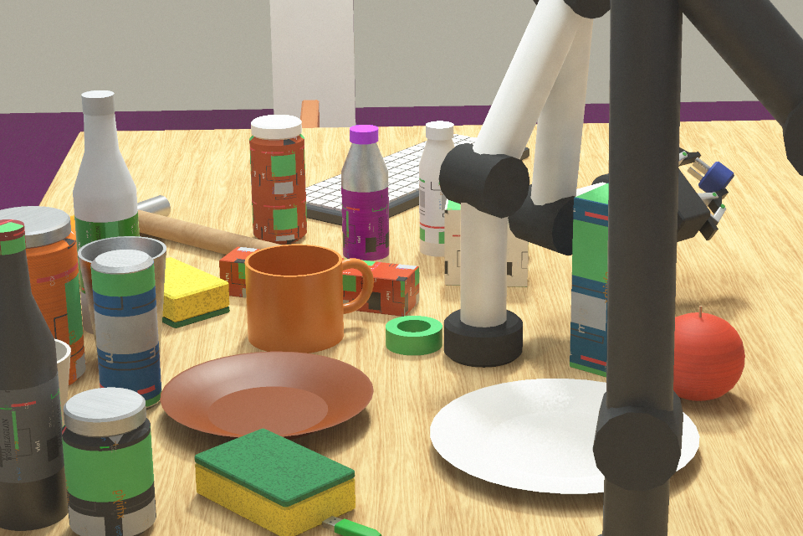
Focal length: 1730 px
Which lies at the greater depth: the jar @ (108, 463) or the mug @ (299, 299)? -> mug
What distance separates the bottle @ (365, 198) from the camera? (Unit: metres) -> 1.79
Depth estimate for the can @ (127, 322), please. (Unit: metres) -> 1.47
